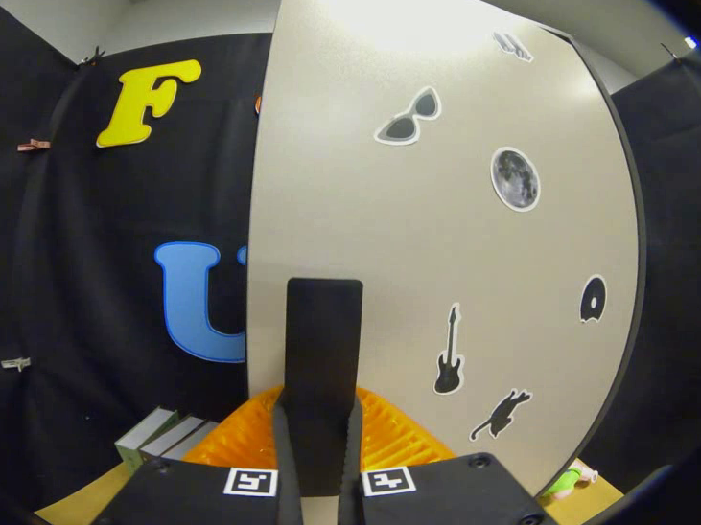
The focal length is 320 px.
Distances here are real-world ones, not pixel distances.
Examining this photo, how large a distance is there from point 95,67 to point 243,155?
754 millimetres

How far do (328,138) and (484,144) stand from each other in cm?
10.3

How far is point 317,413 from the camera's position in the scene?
0.12 metres

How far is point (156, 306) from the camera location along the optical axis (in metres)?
0.57

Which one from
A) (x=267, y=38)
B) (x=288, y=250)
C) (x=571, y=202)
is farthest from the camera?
(x=267, y=38)

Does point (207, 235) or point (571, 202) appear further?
point (207, 235)

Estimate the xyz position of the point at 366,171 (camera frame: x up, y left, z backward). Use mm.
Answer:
(56, -10, -162)

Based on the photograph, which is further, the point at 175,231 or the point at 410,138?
the point at 175,231

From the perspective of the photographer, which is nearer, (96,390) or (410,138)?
(410,138)

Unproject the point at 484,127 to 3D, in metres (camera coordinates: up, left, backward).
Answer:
(0.100, -0.093, -0.175)

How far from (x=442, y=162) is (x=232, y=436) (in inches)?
7.40

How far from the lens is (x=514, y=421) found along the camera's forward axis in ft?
0.62

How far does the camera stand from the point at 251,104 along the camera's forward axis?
60.1 cm

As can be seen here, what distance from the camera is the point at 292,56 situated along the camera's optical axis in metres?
0.15

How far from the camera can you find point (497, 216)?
178 millimetres

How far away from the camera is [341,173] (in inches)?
6.26

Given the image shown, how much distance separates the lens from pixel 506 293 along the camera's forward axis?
0.18 m

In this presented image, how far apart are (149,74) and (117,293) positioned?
0.68 meters

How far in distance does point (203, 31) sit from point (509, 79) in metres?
0.95

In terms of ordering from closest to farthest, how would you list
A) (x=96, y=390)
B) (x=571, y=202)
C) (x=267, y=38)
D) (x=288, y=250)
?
(x=288, y=250) < (x=571, y=202) < (x=96, y=390) < (x=267, y=38)

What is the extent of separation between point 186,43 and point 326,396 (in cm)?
102.4

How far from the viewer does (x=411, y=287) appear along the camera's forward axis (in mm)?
170

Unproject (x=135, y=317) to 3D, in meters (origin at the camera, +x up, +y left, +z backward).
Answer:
(-0.148, 0.473, -0.557)
